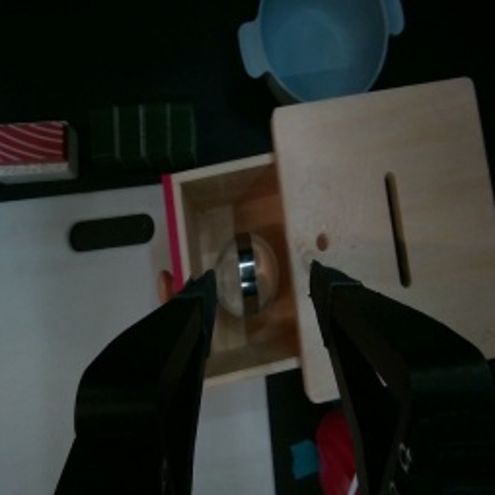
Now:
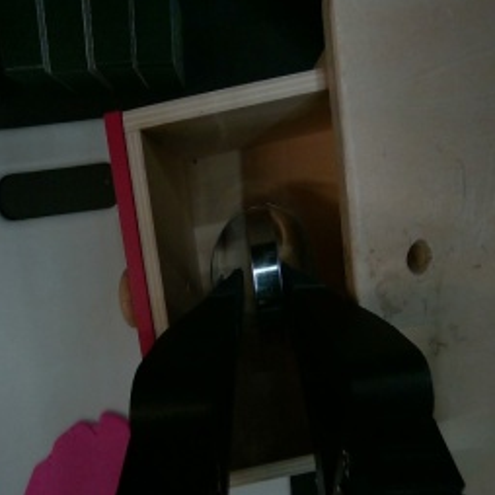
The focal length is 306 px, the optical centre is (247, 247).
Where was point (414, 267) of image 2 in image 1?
[320, 248]
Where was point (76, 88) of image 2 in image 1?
[130, 167]
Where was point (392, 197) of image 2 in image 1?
[307, 212]
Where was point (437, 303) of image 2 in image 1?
[334, 266]
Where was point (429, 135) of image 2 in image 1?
[323, 182]
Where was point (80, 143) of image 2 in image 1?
[128, 201]
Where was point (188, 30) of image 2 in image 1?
[199, 132]
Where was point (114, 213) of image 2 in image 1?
[146, 247]
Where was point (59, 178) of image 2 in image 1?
[112, 223]
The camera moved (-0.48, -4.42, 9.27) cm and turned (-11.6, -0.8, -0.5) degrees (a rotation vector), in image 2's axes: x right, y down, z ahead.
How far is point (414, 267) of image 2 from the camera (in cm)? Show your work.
In image 1: (320, 248)
Lens distortion: small
Corrected for the turn = (320, 248) rotated by (11.6, 0.8, 0.5) degrees = (326, 186)
Shift in x = 326 - 414 = -88 px
Pixels from centre = 326 - 247 = 79 px
Depth = (focal length × move right - pixels from centre × move ahead) / shift = (306 × (-0.48) - 79 × 9.27) / (-88) = (-146.88 - 732.33) / (-88) = -879.21 / (-88) = 10.0 cm
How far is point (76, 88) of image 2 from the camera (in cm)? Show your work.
In image 1: (130, 167)
Lens distortion: small, but non-square pixels can throw off triangulation
Depth by eye ≈ 17.8 cm
